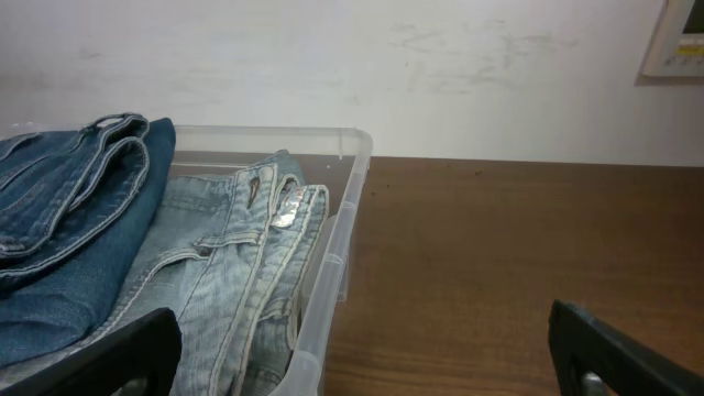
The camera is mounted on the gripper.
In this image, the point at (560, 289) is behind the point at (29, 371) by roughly 0.153 m.
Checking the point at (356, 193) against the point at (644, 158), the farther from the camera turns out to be the point at (644, 158).
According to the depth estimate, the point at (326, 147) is 0.602 m from the camera.
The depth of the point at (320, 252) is 0.246 m.
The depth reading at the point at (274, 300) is 0.204 m.
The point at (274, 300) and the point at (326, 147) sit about 0.422 m from each other.
